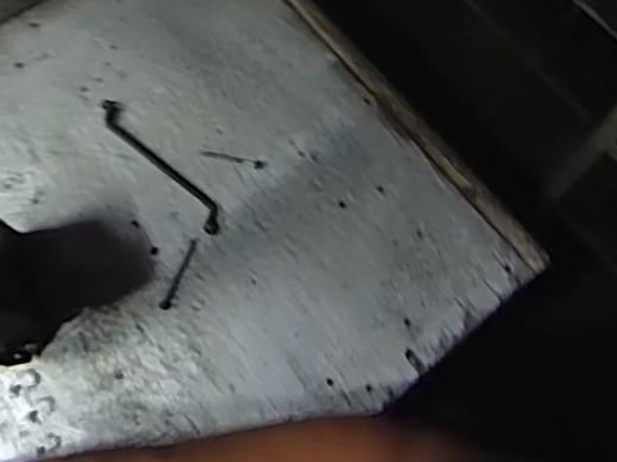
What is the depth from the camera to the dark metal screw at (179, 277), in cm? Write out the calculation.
Edge pixels: (197, 238), (163, 310)
Actual size across the line of sight ≈ 7.8 cm
Size in pixels = sqrt((197 - 163)^2 + (310 - 238)^2) = 80 px
Focal length ≈ 710 px
Distance from the camera = focal length * actual size / size in pixels = 710 * 7.8 / 80 = 69.2 cm
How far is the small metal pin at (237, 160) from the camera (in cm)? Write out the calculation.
Edge pixels: (203, 151), (266, 166)
Actual size across the line of sight ≈ 6.9 cm
Size in pixels = sqrt((266 - 203)^2 + (166 - 151)^2) = 65 px
Distance from the camera = focal length * actual size / size in pixels = 710 * 6.9 / 65 = 75.4 cm
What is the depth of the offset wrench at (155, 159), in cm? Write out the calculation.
Edge pixels: (101, 102), (220, 226)
Actual size across the line of sight ≈ 18.0 cm
Size in pixels = sqrt((220 - 101)^2 + (226 - 102)^2) = 172 px
Distance from the camera = focal length * actual size / size in pixels = 710 * 18.0 / 172 = 74.3 cm
